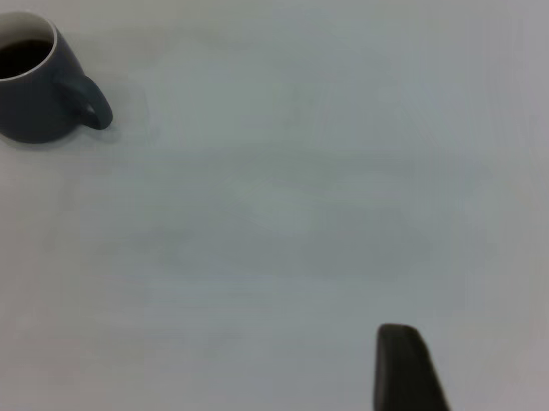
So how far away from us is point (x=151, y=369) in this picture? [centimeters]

46.4 centimeters

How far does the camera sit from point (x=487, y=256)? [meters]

0.520 meters

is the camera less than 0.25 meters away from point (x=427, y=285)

no

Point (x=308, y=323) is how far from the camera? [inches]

19.1 inches

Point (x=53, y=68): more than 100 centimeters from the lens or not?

no

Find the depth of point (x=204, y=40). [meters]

0.625 meters

